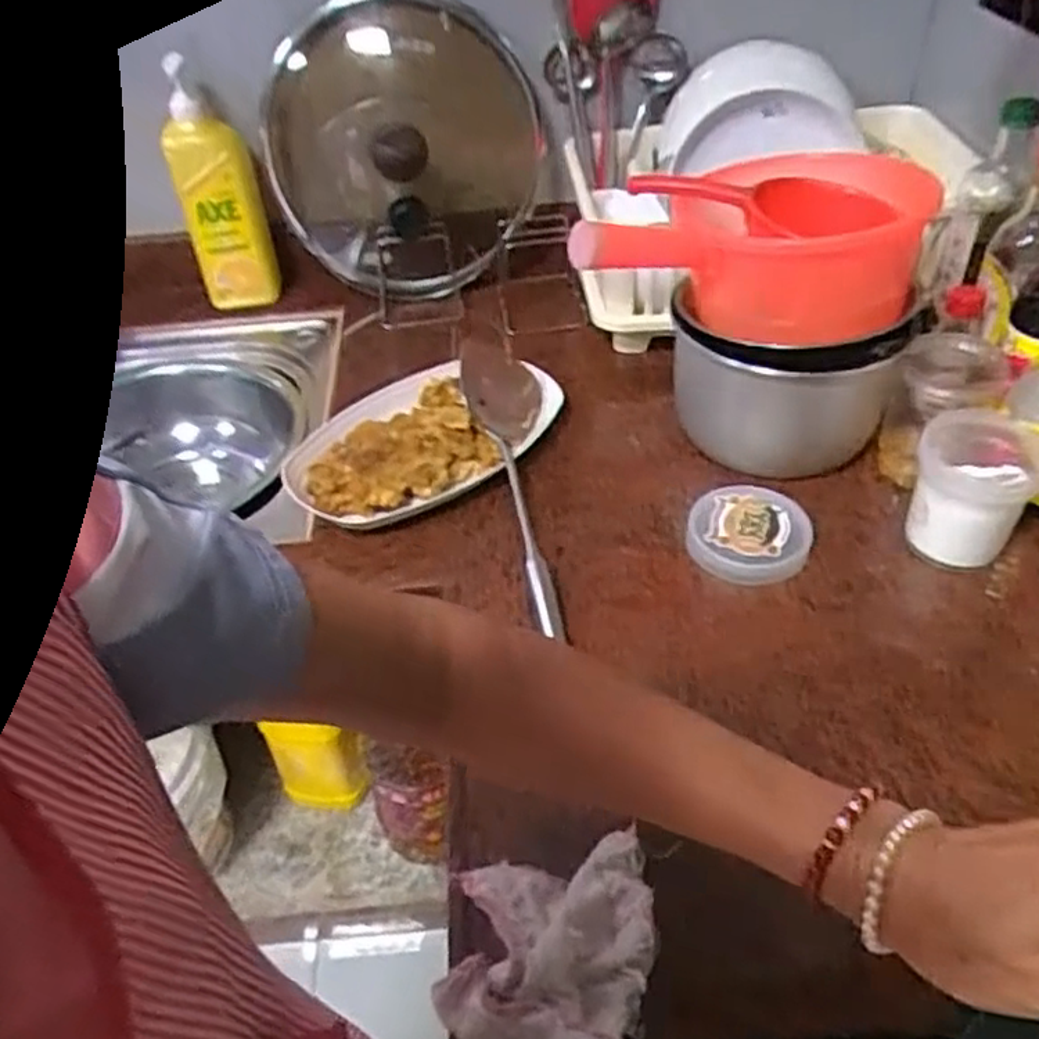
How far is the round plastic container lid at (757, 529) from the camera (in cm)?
77.2
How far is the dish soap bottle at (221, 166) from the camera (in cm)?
101.0
